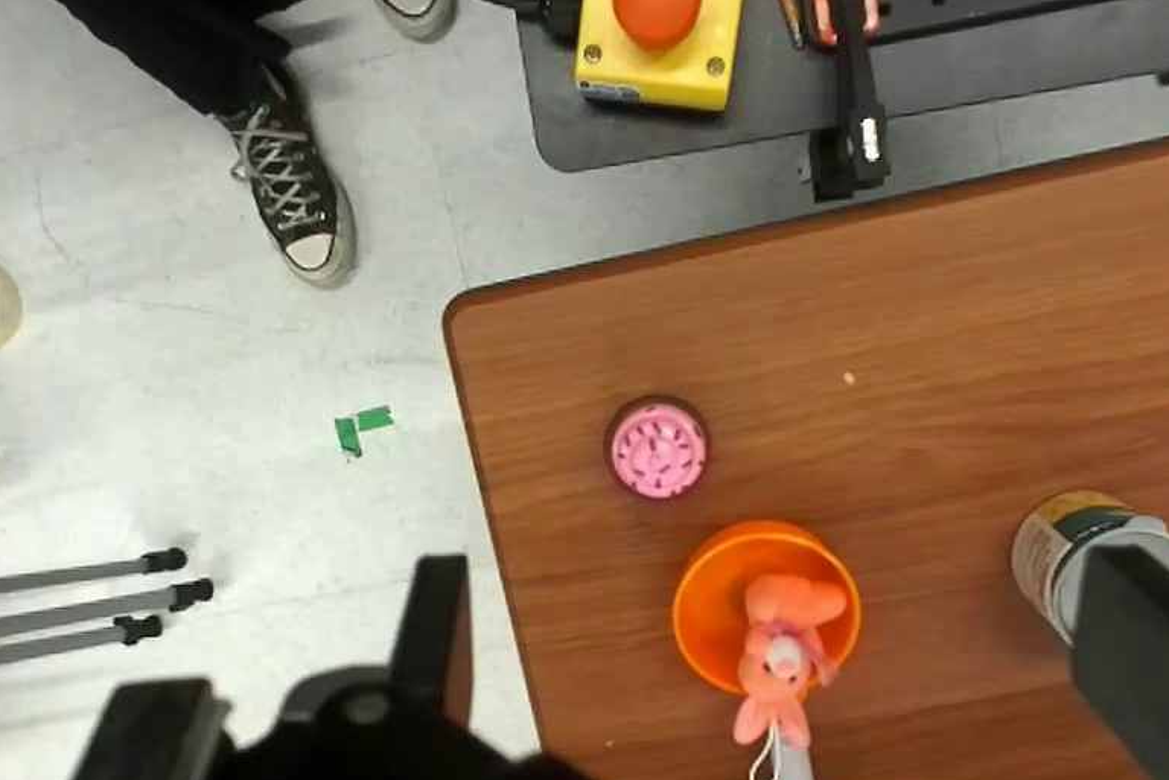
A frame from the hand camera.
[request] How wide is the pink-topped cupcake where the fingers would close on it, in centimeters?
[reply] 4.7 cm.
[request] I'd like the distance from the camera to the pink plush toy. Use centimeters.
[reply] 52.8 cm.
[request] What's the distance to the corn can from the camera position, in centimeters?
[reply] 51.5 cm.
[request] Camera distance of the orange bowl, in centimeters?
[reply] 56.9 cm.
